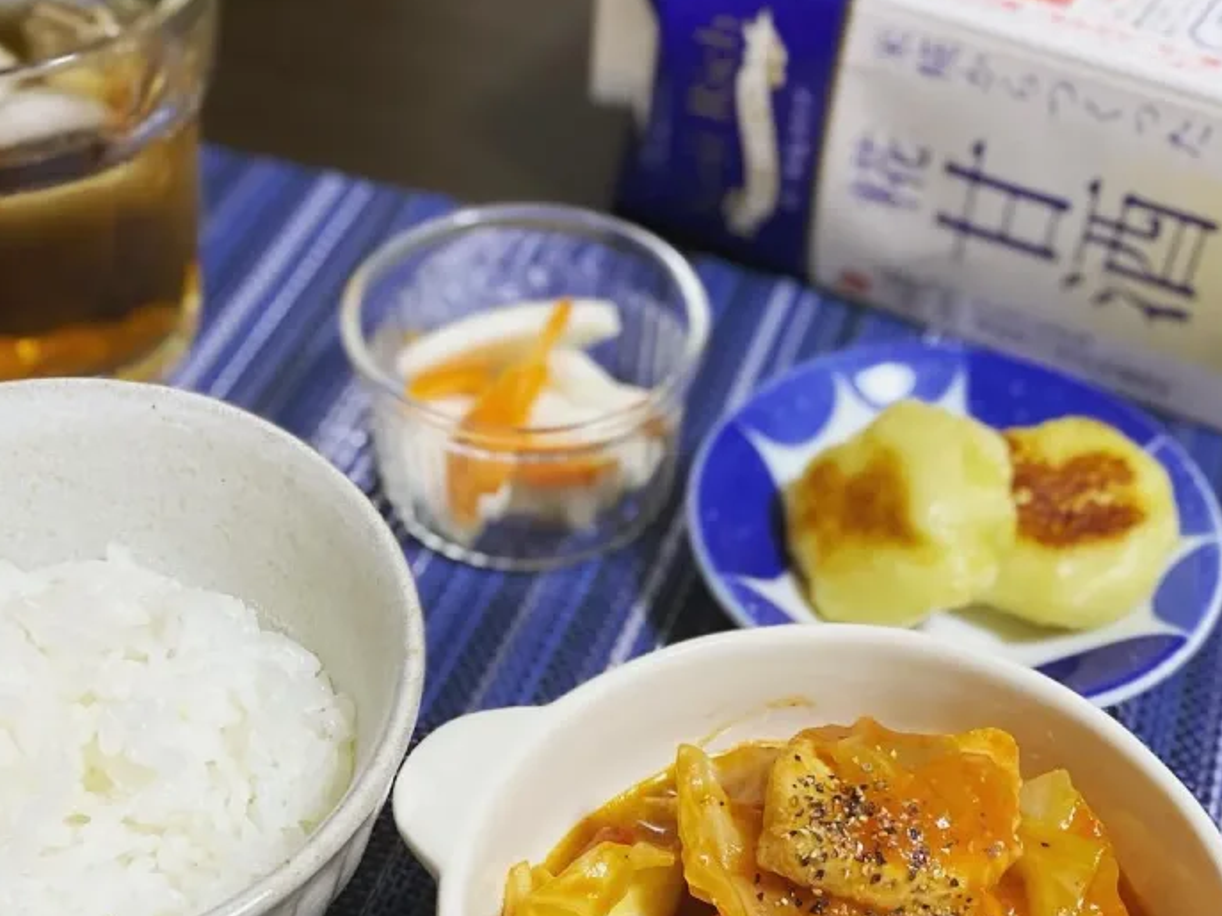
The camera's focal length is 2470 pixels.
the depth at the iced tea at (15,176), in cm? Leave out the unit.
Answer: 44.6
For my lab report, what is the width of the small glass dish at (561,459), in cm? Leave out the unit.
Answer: 6.9
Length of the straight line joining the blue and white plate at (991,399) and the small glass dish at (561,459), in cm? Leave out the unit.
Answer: 9.1
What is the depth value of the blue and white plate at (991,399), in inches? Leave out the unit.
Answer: 19.0
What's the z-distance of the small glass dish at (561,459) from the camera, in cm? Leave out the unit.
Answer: 45.1
